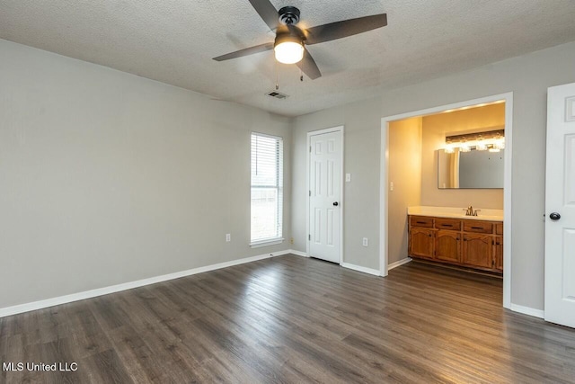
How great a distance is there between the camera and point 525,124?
8.93 ft

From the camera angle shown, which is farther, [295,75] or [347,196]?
[347,196]

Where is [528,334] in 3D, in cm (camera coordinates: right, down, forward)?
(206, 121, 231)

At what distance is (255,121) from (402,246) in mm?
3270

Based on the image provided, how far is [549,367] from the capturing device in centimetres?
188

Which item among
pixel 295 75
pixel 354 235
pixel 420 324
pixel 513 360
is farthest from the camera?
pixel 354 235

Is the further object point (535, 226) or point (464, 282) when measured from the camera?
point (464, 282)

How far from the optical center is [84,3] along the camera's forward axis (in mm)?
2014

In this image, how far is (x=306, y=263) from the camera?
4.52 metres

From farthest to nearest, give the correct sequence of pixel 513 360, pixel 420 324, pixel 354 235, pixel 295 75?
pixel 354 235 > pixel 295 75 > pixel 420 324 > pixel 513 360

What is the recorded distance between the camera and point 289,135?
17.0ft

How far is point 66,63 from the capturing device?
287 centimetres

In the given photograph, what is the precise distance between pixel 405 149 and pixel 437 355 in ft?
10.7

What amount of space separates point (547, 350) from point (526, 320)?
55 centimetres

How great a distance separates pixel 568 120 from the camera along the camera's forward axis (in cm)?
242

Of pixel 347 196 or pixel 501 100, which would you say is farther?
pixel 347 196

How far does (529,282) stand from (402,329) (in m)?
1.47

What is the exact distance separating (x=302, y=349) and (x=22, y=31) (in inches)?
142

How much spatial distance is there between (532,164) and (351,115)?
7.56ft

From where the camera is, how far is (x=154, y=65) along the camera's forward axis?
3.01m

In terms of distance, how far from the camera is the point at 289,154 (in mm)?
5184

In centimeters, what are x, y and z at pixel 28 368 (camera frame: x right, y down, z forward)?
(-178, 121, 186)

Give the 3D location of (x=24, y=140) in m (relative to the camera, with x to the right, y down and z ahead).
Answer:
(-2.58, -0.50, 2.66)
